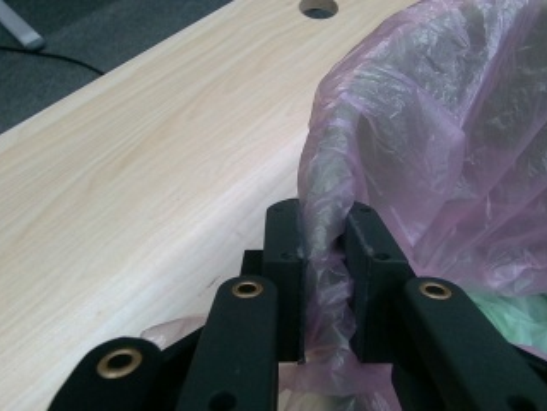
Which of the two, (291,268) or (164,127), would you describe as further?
(164,127)

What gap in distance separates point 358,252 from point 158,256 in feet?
0.826

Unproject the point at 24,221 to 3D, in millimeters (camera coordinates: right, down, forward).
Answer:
(-211, 14, 321)

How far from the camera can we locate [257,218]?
1.049 ft

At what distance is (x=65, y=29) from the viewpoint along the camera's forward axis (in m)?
1.545

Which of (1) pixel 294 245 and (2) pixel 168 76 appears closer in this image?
(1) pixel 294 245

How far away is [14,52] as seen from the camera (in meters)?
1.489

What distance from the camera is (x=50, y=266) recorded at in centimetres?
30.2

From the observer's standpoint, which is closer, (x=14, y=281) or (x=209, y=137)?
(x=14, y=281)

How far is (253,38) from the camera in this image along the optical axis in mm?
434

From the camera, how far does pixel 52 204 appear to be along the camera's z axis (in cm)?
32.8

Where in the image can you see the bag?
(436, 154)

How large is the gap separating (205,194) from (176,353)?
0.893 feet

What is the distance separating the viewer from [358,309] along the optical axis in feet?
0.264

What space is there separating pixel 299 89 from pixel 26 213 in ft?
0.924

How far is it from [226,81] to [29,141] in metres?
0.201

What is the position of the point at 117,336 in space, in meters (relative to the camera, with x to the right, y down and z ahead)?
(-0.114, 0.096, 0.275)

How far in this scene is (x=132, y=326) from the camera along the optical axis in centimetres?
27.8
